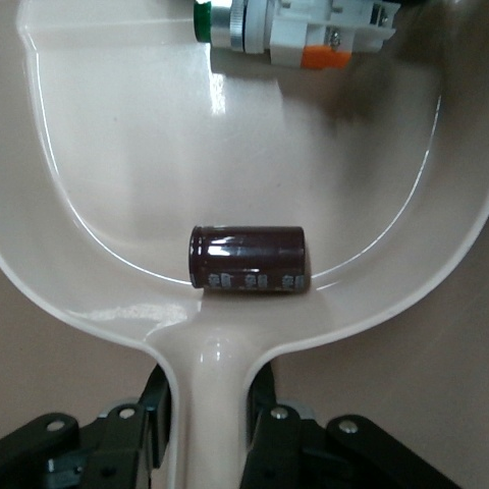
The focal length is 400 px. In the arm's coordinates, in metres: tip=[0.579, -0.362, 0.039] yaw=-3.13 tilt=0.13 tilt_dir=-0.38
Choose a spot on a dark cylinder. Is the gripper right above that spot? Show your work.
Dark cylinder: at (230, 259)
Where the gripper would land: (212, 398)
Offset right in the image ≈ 0.006 m
Offset up in the image ≈ 0.057 m
Image right, in the arm's axes = (cos(yaw), sin(yaw)) = (cos(-3.13), sin(-3.13)) = (-1.000, -0.012)
Image up, in the arm's axes = (-sin(yaw), cos(yaw)) = (0.012, -1.000)
Move = offset right × image right + offset up × image up = 0.006 × (-1.000, -0.012) + 0.057 × (0.012, -1.000) = (-0.005, -0.057) m
New position = tip + move = (0.579, -0.362) + (-0.005, -0.057) = (0.574, -0.419) m
Length of the move = √((-0.005)² + (-0.057)²) = 0.057 m
Lined up (within 0.02 m)? 0.057 ≥ 0.02, so no
